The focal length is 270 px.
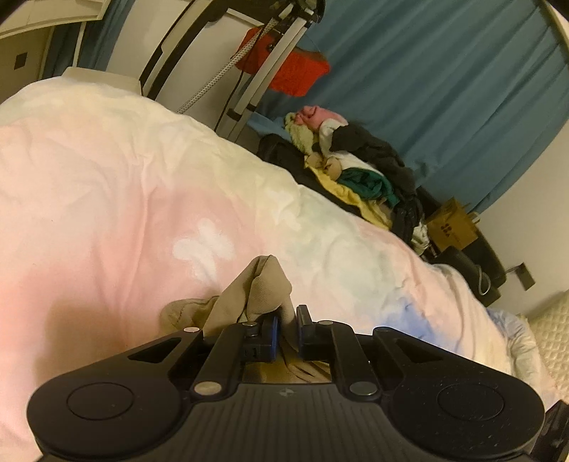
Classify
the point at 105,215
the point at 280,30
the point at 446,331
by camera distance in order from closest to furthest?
the point at 105,215 < the point at 446,331 < the point at 280,30

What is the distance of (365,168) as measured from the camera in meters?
1.011

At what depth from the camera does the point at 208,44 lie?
3.362 feet

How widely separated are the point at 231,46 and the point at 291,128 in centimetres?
58.4

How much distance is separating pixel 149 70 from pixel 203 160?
38.47 inches

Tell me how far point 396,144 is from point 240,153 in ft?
4.098

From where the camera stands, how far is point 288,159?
1.005 meters

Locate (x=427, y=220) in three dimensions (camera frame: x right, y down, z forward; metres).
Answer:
(0.917, -0.176, 1.579)

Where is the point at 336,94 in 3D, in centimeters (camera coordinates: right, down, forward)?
(24.4, -78.4, 118.9)

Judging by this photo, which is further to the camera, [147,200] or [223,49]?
[223,49]

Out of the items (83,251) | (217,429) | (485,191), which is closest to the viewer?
(217,429)

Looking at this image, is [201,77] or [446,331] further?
[201,77]

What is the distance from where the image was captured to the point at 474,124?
118.2 centimetres

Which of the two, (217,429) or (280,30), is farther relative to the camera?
(280,30)

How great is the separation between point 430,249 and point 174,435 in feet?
4.884

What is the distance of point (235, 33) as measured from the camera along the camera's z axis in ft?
3.282

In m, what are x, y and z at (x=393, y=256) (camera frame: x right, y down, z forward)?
(0.213, 0.019, 0.511)

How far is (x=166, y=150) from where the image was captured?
0.292 meters

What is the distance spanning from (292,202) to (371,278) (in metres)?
0.178

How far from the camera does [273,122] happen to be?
1.157 m

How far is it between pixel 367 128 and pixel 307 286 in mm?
1270

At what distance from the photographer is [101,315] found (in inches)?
5.84

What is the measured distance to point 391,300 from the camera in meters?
0.408
